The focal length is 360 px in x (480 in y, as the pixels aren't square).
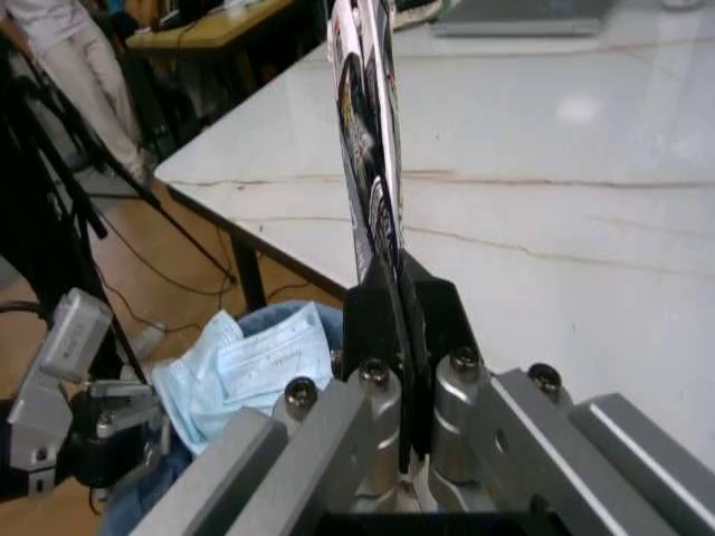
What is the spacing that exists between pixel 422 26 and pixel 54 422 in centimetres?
84.2

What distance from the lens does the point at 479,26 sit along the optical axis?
2.244ft

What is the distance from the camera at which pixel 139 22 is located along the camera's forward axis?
6.735ft

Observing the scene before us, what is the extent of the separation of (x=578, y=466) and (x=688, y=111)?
0.515m

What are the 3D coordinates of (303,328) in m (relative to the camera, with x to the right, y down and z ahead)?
(-0.039, 0.033, 0.273)

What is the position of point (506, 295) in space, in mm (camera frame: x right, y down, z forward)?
(135, 16, 320)

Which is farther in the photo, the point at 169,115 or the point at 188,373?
the point at 169,115

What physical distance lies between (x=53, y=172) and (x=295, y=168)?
1.027 meters

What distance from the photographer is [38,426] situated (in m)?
0.215

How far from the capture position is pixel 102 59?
7.656ft

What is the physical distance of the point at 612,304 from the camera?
0.289 metres

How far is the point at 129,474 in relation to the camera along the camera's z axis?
24.9 centimetres

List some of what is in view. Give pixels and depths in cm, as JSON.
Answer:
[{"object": "flat printed packet", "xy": [366, 156], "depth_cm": 13.9}]

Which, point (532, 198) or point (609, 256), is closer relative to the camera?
point (609, 256)

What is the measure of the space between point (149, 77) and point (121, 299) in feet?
3.387

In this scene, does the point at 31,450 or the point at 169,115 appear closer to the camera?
the point at 31,450

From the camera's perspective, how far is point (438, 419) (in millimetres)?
92

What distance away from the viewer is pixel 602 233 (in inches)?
13.17
